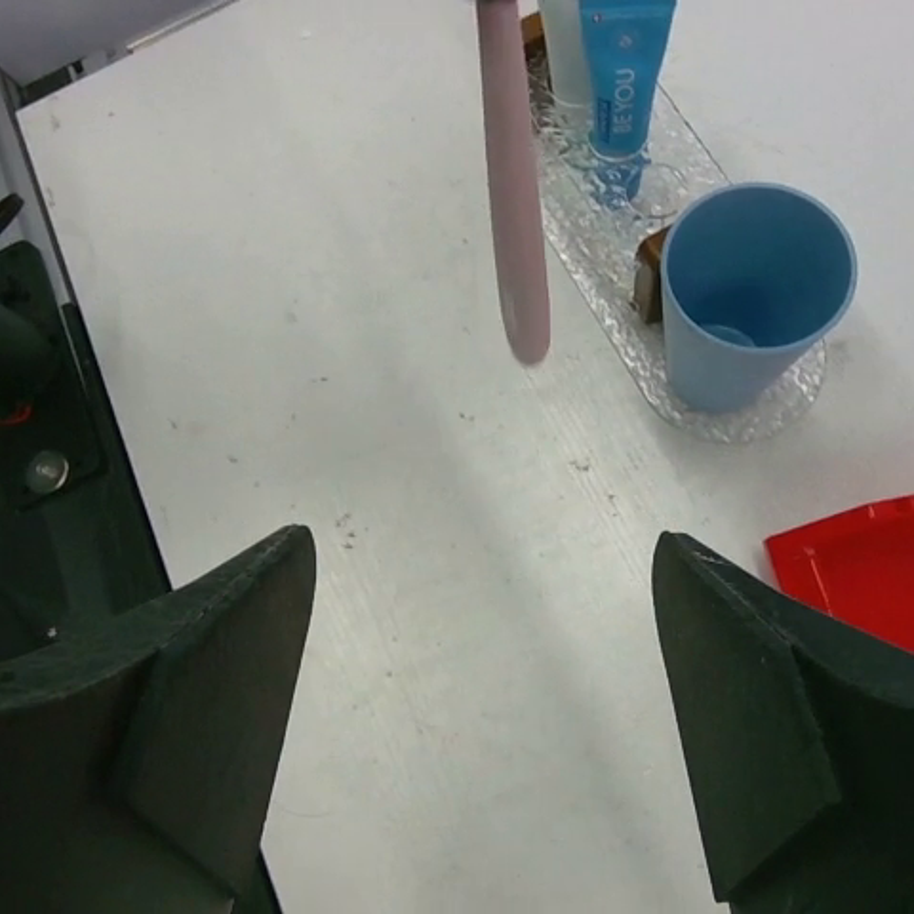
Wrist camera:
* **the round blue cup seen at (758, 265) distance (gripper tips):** 31 centimetres.
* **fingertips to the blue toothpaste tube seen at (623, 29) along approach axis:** 31 centimetres.
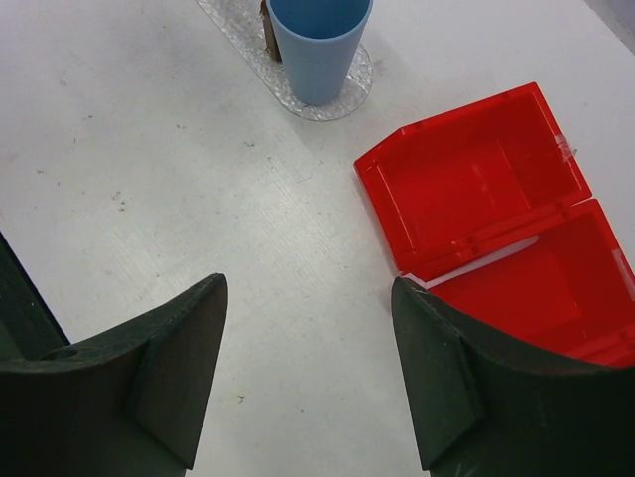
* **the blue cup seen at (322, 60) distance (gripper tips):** 25 centimetres.
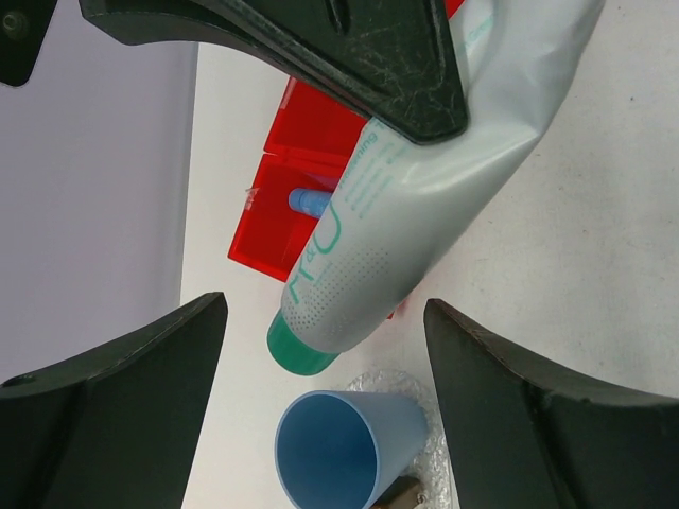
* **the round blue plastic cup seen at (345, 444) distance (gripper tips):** 26 centimetres.
